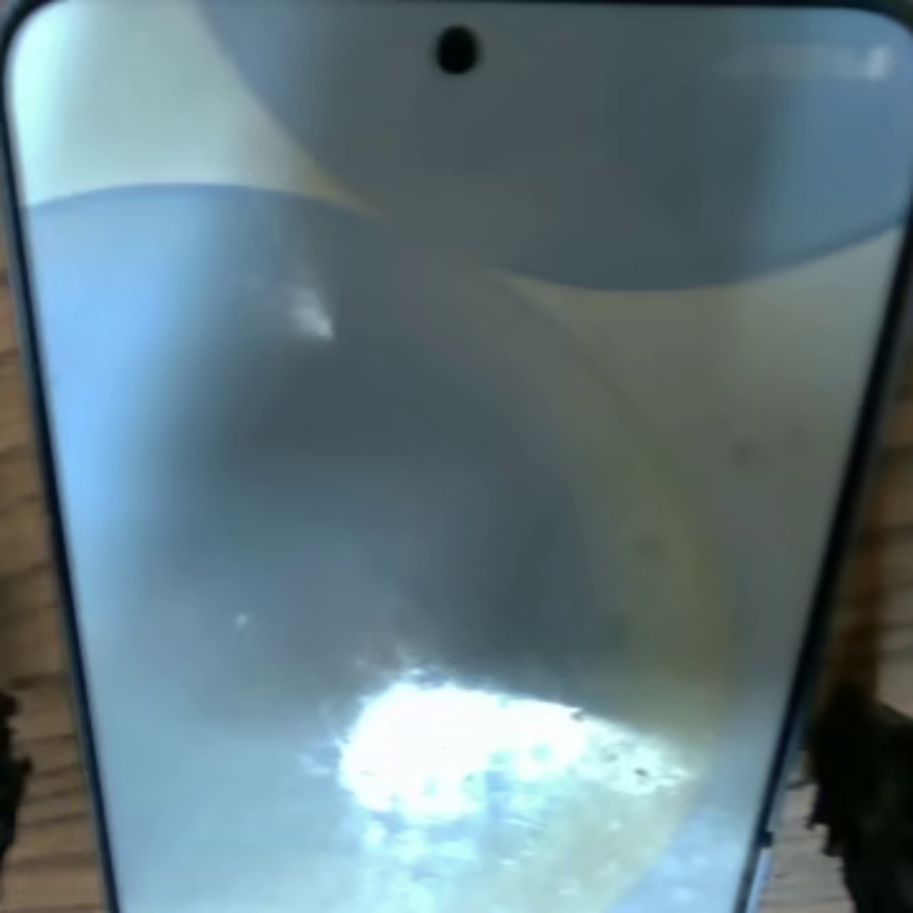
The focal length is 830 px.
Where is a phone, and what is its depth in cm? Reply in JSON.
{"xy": [465, 257], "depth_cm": 6.8}
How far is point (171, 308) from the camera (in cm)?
7.2
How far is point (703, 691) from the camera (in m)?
0.084
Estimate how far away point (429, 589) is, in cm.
8.0
